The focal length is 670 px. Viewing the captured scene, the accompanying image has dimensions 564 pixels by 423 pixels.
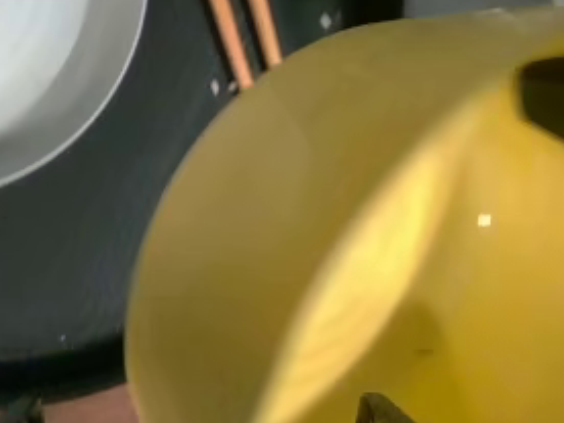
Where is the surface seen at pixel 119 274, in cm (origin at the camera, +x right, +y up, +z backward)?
(-8.1, -3.1, -32.3)

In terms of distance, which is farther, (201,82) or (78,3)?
(201,82)

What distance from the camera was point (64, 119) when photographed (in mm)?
281

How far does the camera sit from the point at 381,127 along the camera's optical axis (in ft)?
0.26

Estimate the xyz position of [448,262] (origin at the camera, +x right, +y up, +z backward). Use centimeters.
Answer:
(3.7, -1.2, -15.7)

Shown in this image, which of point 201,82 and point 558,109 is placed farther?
point 201,82

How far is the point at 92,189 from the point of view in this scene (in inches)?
12.05

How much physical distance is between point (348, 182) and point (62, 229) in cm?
25.3

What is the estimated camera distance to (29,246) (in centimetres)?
29.8

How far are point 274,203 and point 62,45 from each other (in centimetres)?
22.9

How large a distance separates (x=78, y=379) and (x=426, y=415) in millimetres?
212

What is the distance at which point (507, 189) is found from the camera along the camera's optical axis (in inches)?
5.84

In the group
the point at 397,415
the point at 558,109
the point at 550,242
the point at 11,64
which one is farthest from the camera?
the point at 11,64

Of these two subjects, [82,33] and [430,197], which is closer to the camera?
[430,197]

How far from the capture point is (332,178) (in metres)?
0.08

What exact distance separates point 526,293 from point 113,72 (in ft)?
0.64

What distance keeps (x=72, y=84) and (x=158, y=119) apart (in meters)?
0.05

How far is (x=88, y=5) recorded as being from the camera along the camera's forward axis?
0.926 ft

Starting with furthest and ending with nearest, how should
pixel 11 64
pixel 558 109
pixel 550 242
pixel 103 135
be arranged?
pixel 103 135, pixel 11 64, pixel 550 242, pixel 558 109

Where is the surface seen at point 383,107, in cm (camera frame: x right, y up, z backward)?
(1.2, 1.3, -8.1)

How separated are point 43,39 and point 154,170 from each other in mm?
80

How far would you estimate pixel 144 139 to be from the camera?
1.023ft

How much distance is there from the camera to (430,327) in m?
0.16
